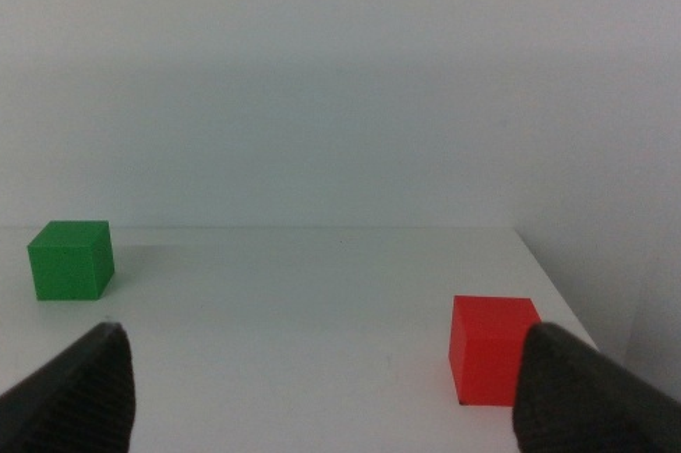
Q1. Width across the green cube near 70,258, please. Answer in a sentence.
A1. The green cube near 70,258 is approximately 68 millimeters in width.

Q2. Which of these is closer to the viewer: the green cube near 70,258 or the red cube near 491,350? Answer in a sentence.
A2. Of the green cube near 70,258 and the red cube near 491,350, the one in front from the camera's view is the red cube.

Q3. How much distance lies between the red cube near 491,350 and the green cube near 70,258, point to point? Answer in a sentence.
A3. The distance from the red cube near 491,350 to the green cube near 70,258 is 329 millimeters.

